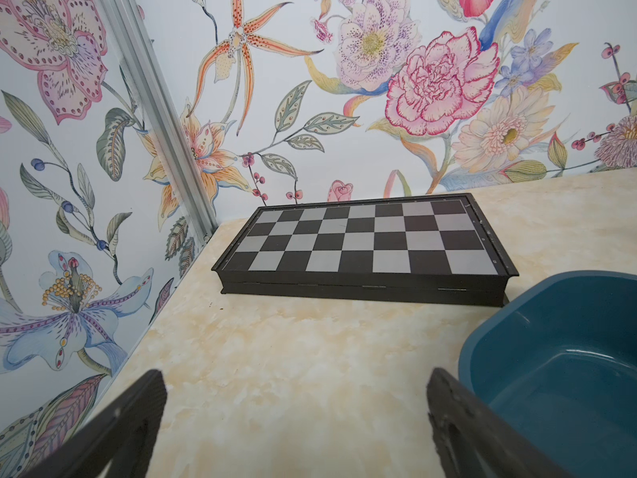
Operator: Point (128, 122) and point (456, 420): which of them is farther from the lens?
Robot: Point (128, 122).
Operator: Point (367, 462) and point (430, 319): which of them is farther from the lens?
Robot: Point (430, 319).
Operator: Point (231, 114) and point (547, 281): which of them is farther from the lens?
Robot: Point (231, 114).
